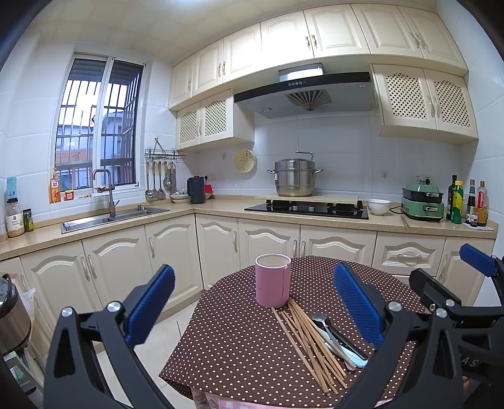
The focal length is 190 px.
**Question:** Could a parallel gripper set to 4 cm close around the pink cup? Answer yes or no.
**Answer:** no

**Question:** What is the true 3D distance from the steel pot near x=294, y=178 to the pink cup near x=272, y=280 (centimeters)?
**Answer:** about 90.6 cm

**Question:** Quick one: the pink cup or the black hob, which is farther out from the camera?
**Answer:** the black hob

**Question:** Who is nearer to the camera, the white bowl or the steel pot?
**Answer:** the white bowl

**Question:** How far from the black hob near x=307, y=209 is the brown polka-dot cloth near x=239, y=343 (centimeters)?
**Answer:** about 91.8 cm

